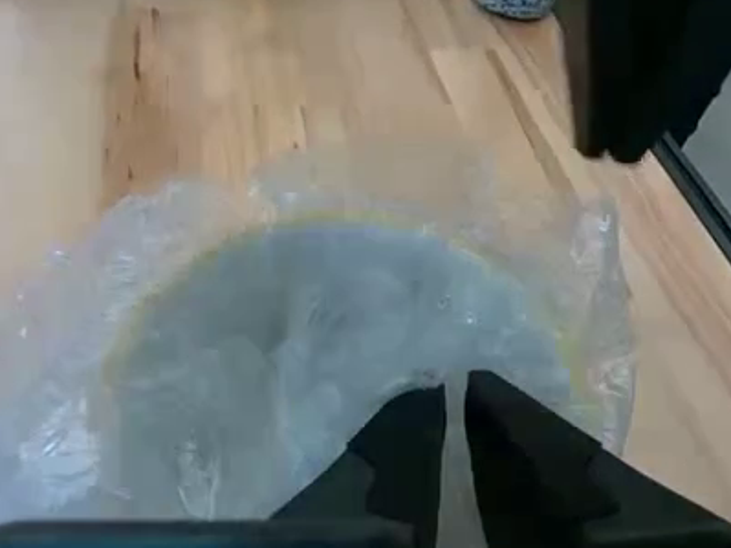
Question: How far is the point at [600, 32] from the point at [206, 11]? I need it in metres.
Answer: From the point at [600, 32] to the point at [206, 11] it is 0.278 metres.

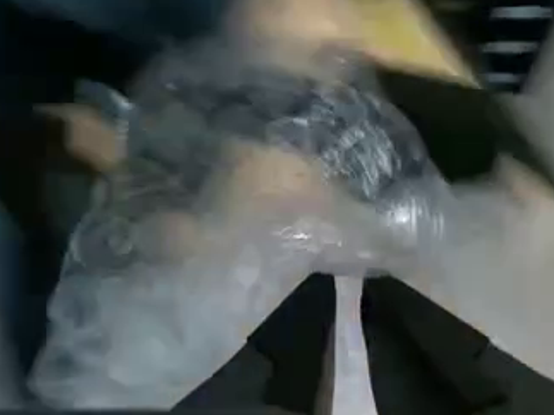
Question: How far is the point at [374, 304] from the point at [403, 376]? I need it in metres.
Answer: From the point at [374, 304] to the point at [403, 376] it is 0.016 metres.

